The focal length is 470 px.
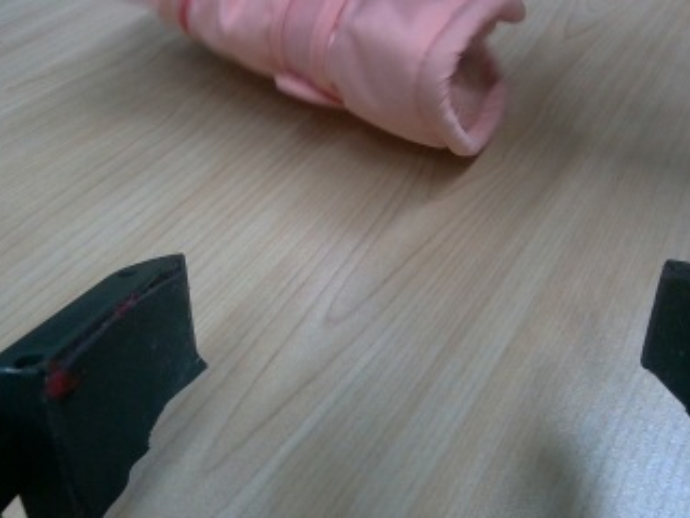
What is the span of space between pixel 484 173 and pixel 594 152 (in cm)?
4.3

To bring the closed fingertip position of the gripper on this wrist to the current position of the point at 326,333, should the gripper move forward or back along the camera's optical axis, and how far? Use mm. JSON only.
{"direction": "forward", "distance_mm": 25}

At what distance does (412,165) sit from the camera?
178mm

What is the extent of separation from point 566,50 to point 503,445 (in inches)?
7.49

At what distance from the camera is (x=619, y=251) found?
0.142m

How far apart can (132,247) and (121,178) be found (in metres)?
0.041

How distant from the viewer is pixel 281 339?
13.8cm

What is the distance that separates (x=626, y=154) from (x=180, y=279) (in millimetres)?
163

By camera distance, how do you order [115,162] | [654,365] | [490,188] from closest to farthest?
[654,365] < [490,188] < [115,162]

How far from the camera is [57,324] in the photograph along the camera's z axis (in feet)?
0.224

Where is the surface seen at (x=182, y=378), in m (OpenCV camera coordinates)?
(-0.031, 0.023, 0.091)

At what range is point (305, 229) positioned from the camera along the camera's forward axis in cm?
16.4

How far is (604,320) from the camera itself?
128 millimetres

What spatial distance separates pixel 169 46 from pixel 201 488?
233 mm

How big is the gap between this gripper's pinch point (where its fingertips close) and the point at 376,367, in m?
0.029

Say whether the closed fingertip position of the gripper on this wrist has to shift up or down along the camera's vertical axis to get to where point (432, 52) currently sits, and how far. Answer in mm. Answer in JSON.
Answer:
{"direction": "up", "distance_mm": 70}

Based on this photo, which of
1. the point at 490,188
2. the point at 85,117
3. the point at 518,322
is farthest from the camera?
the point at 85,117

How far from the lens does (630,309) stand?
0.129m

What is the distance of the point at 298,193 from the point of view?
6.93 inches

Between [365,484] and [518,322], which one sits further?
[518,322]

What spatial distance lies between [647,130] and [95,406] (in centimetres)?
20.0

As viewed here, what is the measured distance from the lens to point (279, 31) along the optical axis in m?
0.170

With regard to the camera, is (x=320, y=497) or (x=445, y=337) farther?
(x=445, y=337)

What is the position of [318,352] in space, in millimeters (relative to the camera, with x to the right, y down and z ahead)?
(-7, 27, 134)

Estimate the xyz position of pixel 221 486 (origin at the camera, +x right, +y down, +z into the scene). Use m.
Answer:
(-0.030, 0.055, 0.115)

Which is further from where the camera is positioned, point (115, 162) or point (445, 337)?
point (115, 162)

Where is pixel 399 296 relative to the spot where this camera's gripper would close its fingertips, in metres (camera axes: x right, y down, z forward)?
(0.000, 0.004, 0.029)
